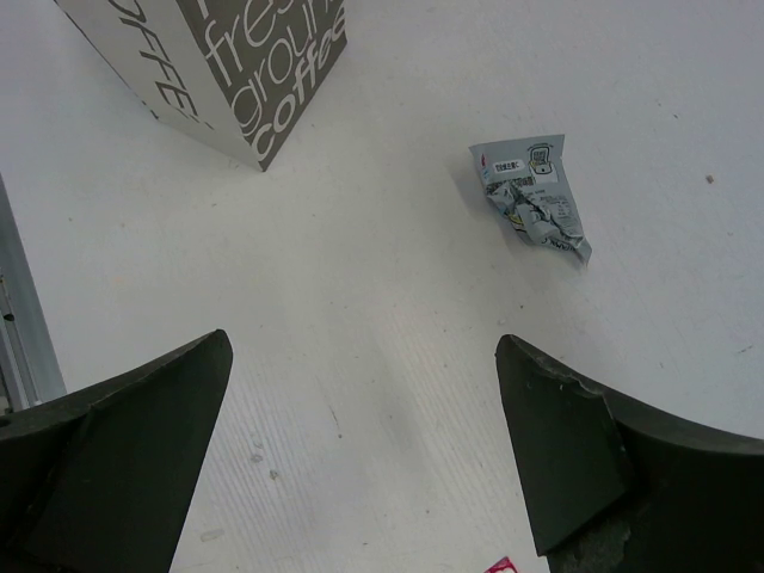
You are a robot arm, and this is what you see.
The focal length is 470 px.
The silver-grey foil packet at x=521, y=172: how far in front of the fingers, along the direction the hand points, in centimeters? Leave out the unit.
20.1

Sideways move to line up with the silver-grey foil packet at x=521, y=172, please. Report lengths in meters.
0.105 right

